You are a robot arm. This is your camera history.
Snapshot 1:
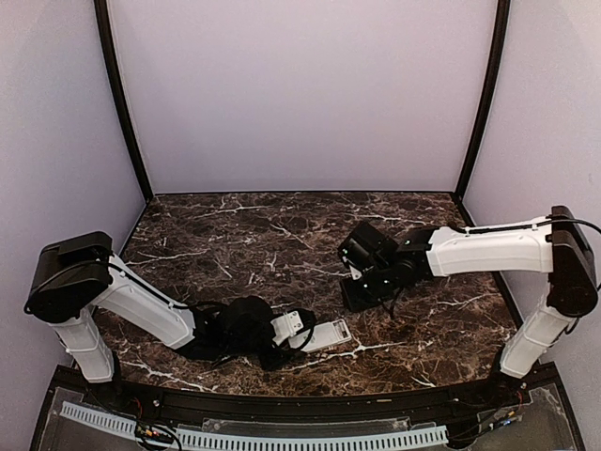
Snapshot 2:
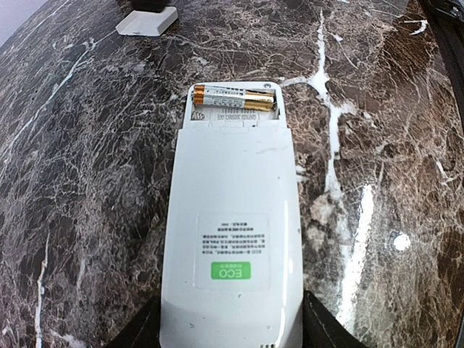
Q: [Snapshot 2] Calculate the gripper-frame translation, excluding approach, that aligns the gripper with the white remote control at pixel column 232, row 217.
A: Adjust 0 mm to the left and 32 mm up.
